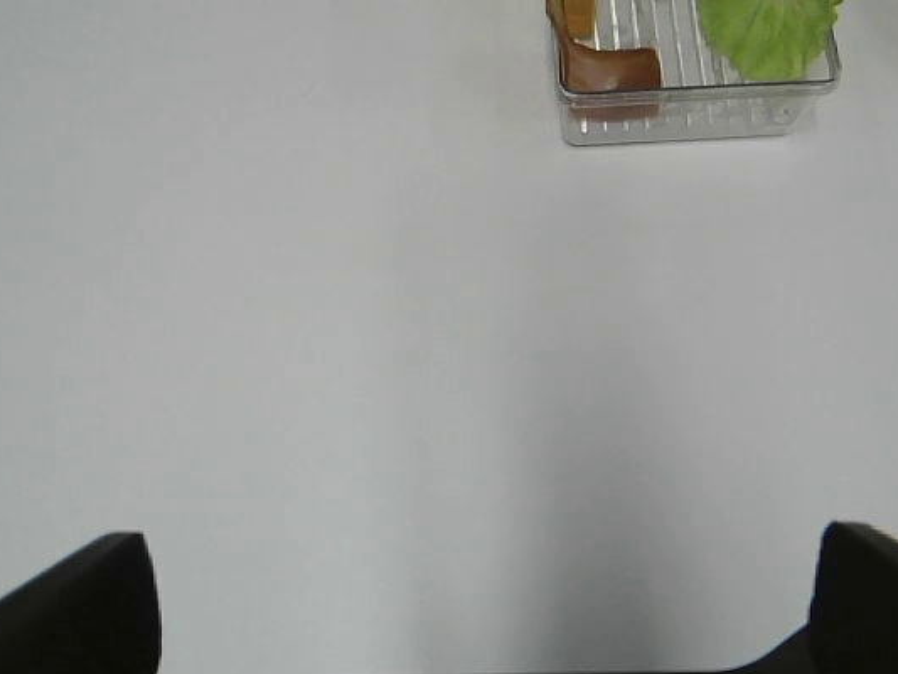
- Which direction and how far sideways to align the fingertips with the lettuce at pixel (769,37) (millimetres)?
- 153 mm right
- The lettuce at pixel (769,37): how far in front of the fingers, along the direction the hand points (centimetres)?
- roughly 36.4 cm
